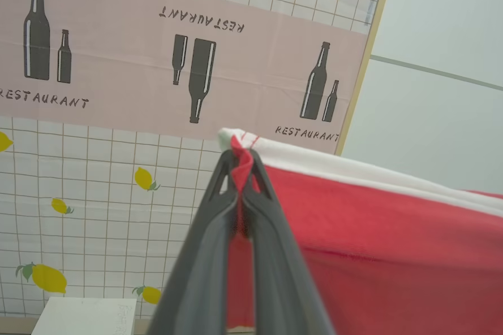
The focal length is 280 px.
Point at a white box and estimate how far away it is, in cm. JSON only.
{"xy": [83, 326], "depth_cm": 63.5}
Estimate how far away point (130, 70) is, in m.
0.564
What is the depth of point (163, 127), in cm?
61.1
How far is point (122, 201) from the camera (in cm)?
64.3
